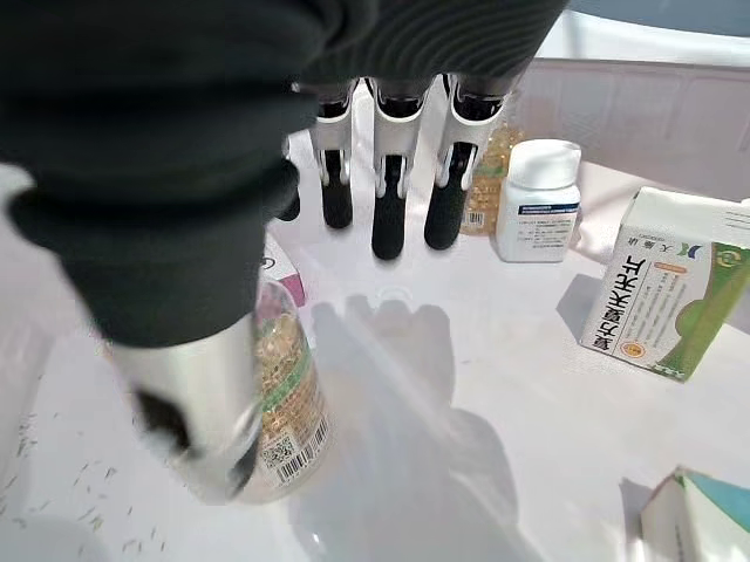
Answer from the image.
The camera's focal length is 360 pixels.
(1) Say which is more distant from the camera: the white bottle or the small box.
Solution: The white bottle
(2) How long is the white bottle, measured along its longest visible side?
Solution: 7.4 cm
